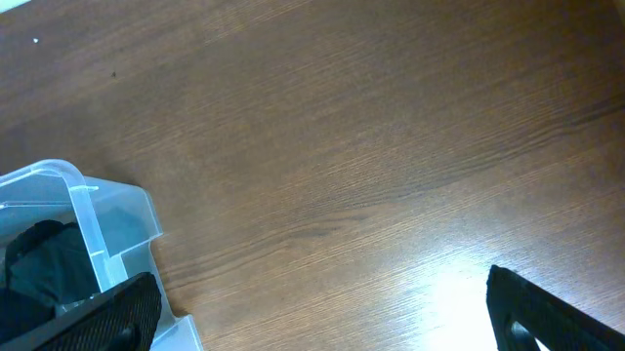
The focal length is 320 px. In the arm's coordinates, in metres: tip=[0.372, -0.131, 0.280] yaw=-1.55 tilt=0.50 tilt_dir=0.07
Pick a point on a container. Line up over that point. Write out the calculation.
Container: at (46, 190)
Going straight down, the gripper lands at: (316, 220)
Error right in the picture ≈ -0.267 m
Error up in the picture ≈ 0.032 m
Picture right, in the arm's axes = (cos(yaw), sin(yaw)) = (cos(-1.55), sin(-1.55)) = (0.021, -1.000)
Picture up, in the arm's axes = (-sin(yaw), cos(yaw)) = (1.000, 0.021)
Move = error right · picture right + error up · picture up = -0.267 · (0.021, -1.000) + 0.032 · (1.000, 0.021) = (0.026, 0.268) m
Target = tip + move = (0.372, -0.131) + (0.026, 0.268) = (0.398, 0.137) m
Distance to move = √(0.026² + 0.268²) = 0.269 m
Lined up to begin with (within 0.02 m)? 0.269 ≥ 0.02, so no
